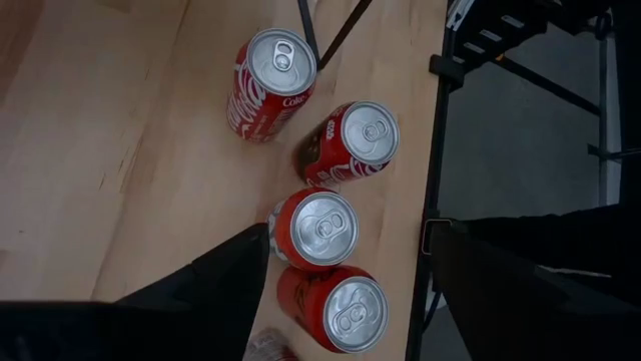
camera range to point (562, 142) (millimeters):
1850
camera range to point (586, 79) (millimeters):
2025
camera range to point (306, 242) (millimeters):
234
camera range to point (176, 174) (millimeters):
322
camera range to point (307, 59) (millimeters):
255
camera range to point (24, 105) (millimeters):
285
